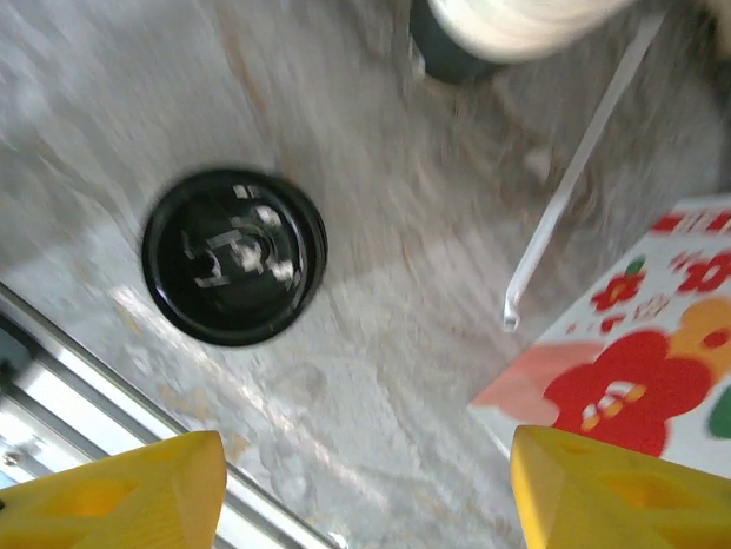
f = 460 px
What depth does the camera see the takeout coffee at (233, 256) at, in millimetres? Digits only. 240
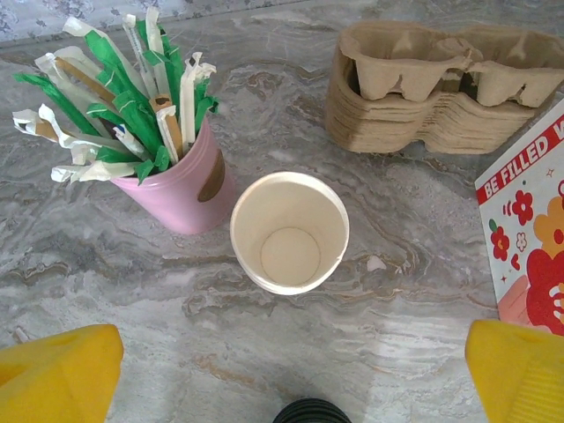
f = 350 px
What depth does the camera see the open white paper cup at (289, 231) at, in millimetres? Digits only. 360
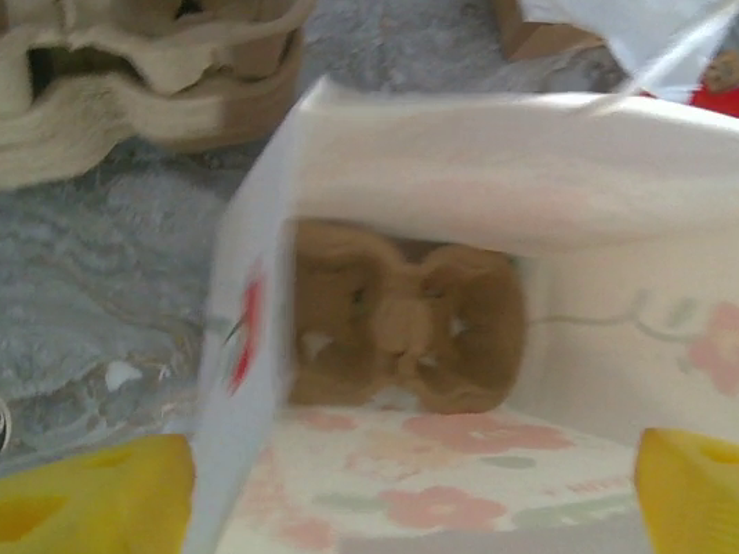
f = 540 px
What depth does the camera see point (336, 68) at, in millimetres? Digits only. 405
